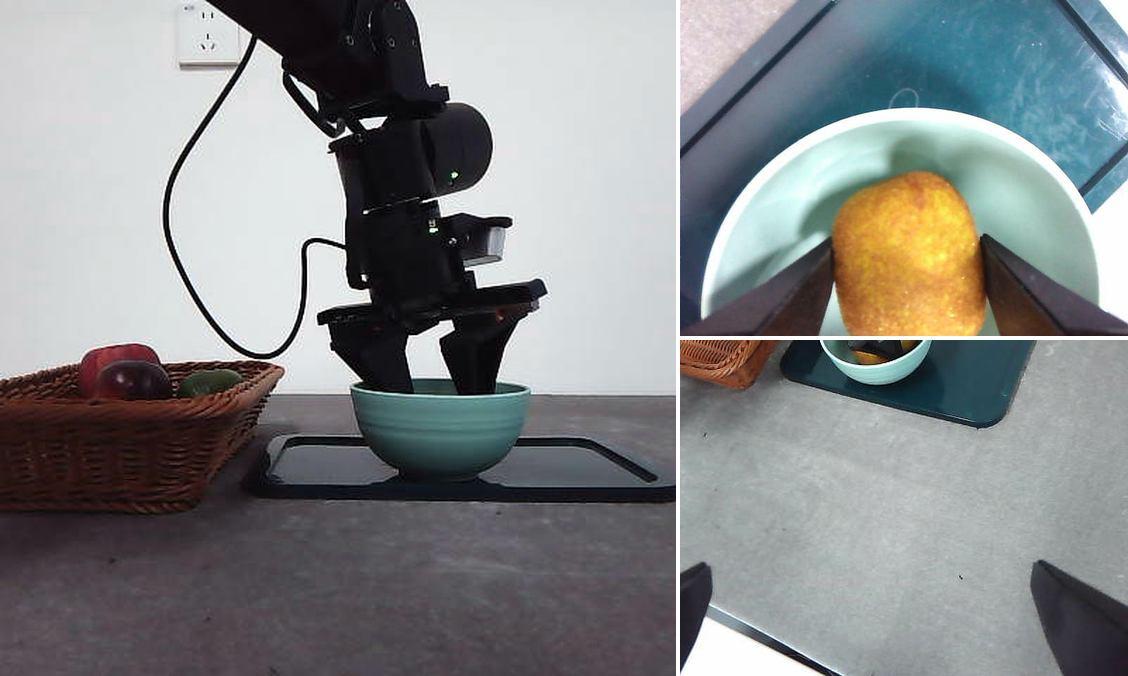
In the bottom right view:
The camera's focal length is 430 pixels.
- I'm the arm. In my wrist camera, how far is the bowl located at (843, 361) above or below where I'm pointing in centimetres? Reply in plain English.
- In the gripper's own frame, the bowl located at (843, 361)'s up/down displacement from the approach line is 1.4 centimetres up.
- How far are you from the plate located at (980, 347)? Measure from the fingertips. I need it in centimetres. Reply in plain English.
- The distance from the fingertips to the plate located at (980, 347) is 40.0 centimetres.
- State the lateral offset of the bowl located at (843, 361) with respect to the gripper tips. I need it in centimetres. Reply in plain English.
- The left/right gap between the gripper fingers and the bowl located at (843, 361) measures 2.9 centimetres to the left.
- What forward advance puts the fingertips level with the bowl located at (843, 361) in centimetres? Reply in plain English.
- The bowl located at (843, 361) lies ahead of the gripper tips, along the gripper axis, by 36.0 centimetres.
